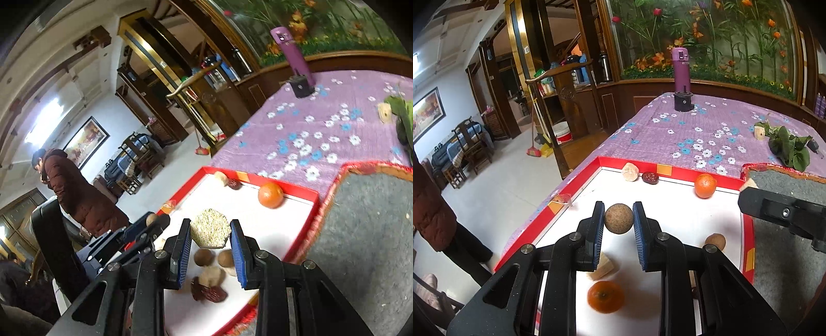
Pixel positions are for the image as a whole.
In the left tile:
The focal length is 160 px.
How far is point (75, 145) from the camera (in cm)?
360.0
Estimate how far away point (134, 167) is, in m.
3.14
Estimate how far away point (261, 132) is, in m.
0.37
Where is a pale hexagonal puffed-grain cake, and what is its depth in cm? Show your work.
Location: (210, 229)
Opposite edges: (202, 248), (218, 211)
Size in the image = √((218 − 202)² + (248 − 211)²) = 40 px
Physical size ≈ 3.0 cm
Distance from the camera = focal length × physical size ÷ size in the image = 160 × 3.0 ÷ 40 = 12.0 cm
